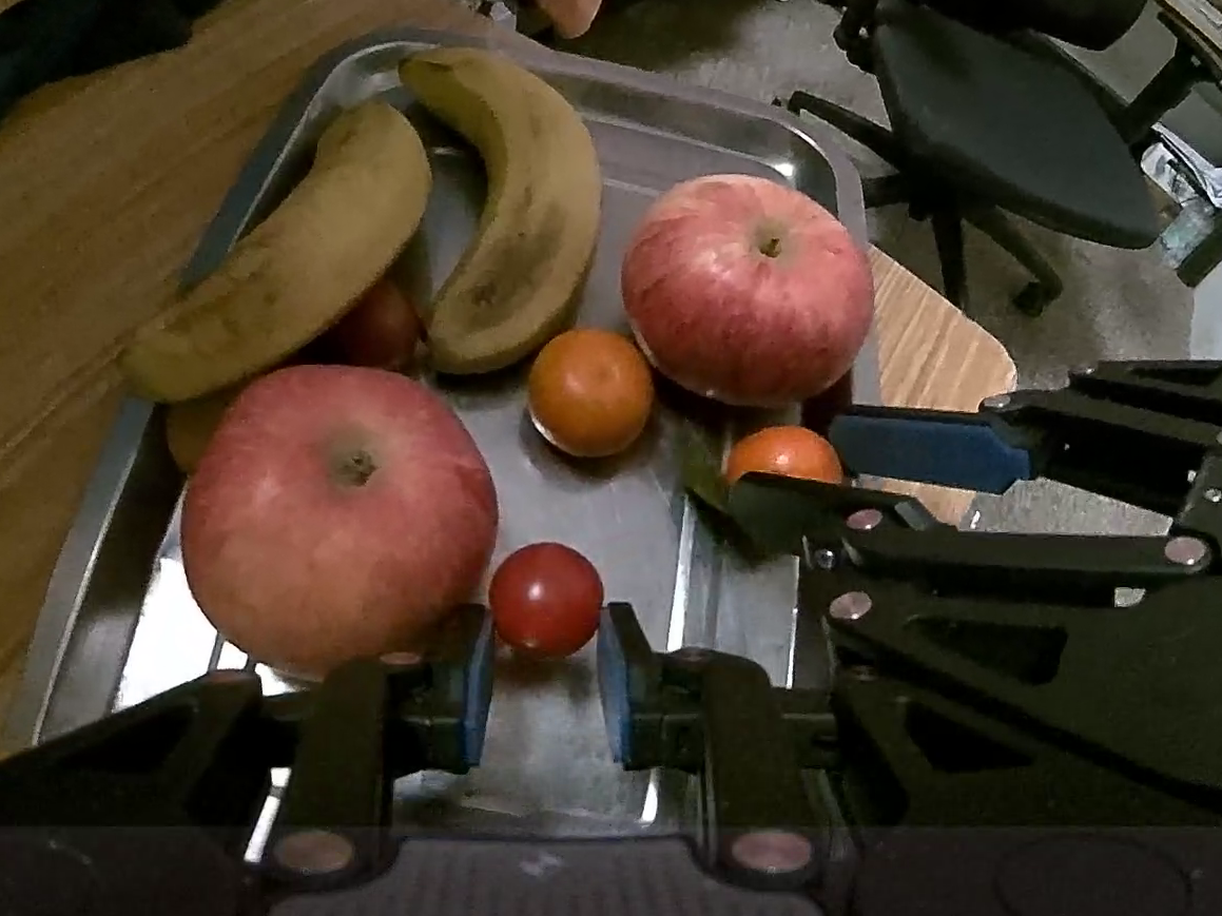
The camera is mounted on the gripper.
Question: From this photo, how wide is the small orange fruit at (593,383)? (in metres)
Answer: 0.032 m

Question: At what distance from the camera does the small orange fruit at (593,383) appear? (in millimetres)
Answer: 194 mm

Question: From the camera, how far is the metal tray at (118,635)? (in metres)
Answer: 0.170 m

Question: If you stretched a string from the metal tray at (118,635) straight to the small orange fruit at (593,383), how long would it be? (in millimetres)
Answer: 136 mm

